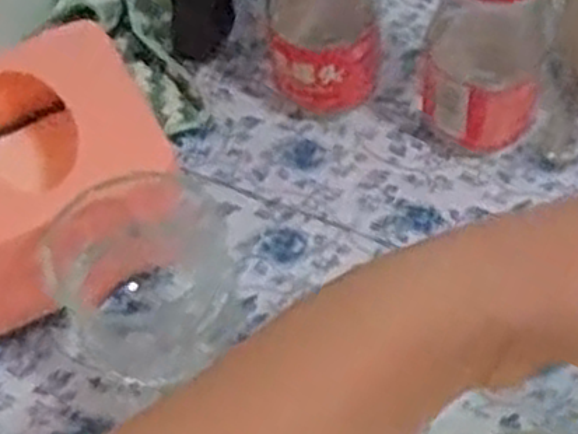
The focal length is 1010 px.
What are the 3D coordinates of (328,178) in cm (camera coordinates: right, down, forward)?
(2.1, -2.1, 53.6)

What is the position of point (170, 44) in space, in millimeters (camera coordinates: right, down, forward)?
(-65, -96, 564)

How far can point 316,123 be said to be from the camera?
0.556 meters

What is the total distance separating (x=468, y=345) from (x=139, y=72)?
323 millimetres

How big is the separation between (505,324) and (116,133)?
0.246 metres

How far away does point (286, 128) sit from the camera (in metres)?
0.558

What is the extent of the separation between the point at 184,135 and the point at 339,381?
0.306 m

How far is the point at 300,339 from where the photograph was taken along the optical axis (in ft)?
0.847

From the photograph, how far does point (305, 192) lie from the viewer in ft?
1.742

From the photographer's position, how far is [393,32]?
596 mm

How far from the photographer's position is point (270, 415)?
0.813 ft

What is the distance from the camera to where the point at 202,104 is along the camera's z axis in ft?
1.808

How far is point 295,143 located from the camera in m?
0.551

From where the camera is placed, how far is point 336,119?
55.6 centimetres

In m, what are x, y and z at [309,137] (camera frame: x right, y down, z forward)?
(0.012, -0.043, 0.552)
